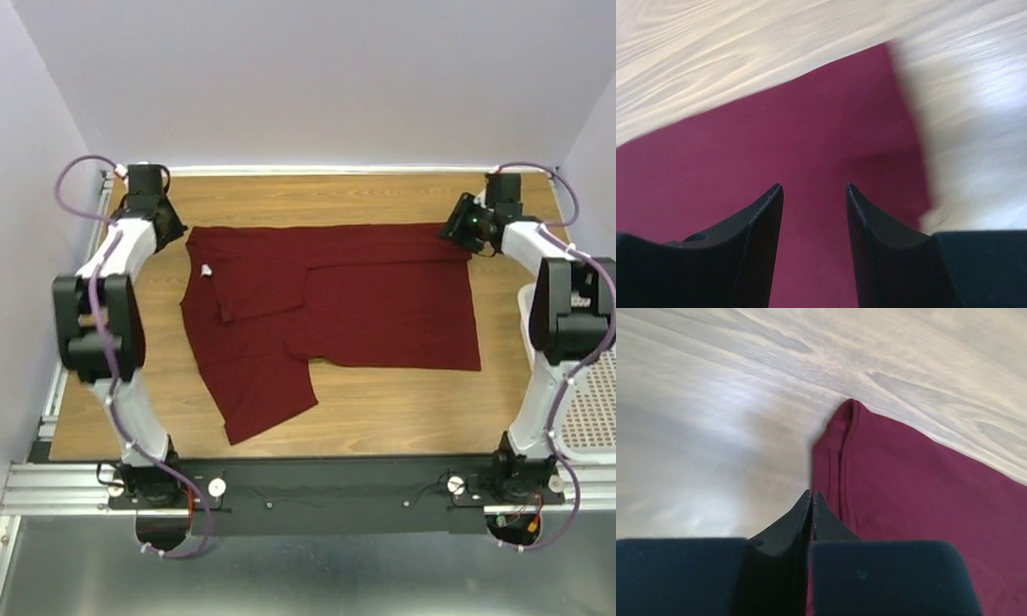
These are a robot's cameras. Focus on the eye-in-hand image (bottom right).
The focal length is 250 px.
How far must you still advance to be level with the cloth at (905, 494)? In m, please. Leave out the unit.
0.048

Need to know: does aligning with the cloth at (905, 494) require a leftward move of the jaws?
No

